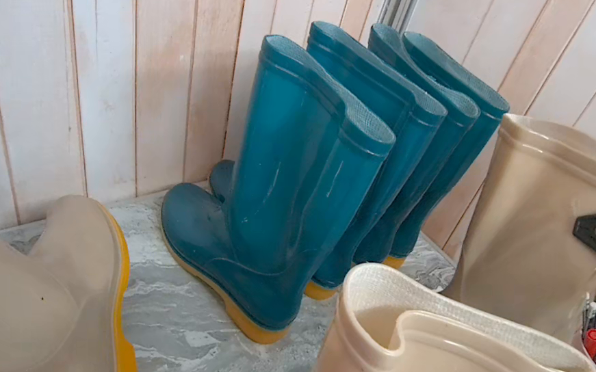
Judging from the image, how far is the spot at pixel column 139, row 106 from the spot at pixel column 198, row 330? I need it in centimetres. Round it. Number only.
27
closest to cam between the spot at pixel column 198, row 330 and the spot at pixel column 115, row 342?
spot at pixel column 115, row 342
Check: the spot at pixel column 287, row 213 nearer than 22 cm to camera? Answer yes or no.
no
